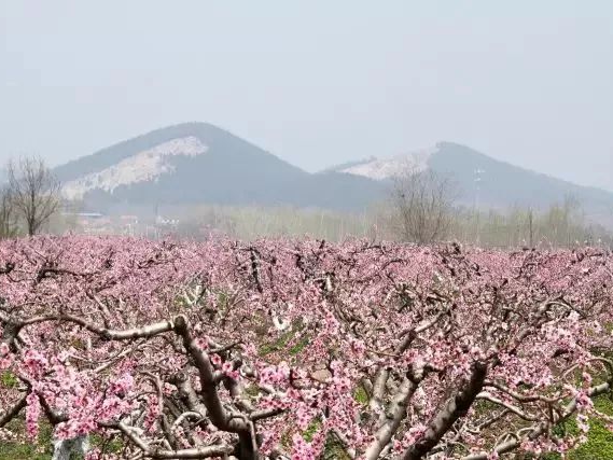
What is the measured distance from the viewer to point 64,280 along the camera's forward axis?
53.3ft

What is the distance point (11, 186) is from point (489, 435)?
58.6m

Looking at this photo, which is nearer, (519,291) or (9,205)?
(519,291)

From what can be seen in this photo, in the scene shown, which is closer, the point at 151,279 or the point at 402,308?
the point at 402,308

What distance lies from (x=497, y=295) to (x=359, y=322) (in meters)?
1.60

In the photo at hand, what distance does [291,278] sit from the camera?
22.9 metres

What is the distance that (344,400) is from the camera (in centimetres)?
514

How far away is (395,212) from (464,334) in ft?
233

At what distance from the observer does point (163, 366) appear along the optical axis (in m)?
6.76

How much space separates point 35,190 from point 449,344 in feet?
182

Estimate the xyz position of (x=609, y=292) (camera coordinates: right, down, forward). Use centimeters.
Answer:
(830, 171, 1993)

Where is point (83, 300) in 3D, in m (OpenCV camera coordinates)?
(-4.47, 1.40, 14.45)

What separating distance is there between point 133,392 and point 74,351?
3.01 ft

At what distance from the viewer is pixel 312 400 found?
4.62m

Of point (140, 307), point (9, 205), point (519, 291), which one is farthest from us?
point (9, 205)

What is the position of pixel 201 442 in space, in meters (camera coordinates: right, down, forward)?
(-0.86, 1.75, 5.95)

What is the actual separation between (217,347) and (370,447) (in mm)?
1410

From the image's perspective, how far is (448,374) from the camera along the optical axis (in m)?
5.85

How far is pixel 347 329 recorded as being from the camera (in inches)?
306

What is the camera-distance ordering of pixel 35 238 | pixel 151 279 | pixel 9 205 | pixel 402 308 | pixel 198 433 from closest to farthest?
1. pixel 198 433
2. pixel 402 308
3. pixel 151 279
4. pixel 35 238
5. pixel 9 205

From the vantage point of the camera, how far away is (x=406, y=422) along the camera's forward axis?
8.20 metres

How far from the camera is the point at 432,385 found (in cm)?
873

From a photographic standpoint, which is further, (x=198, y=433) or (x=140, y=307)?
(x=140, y=307)
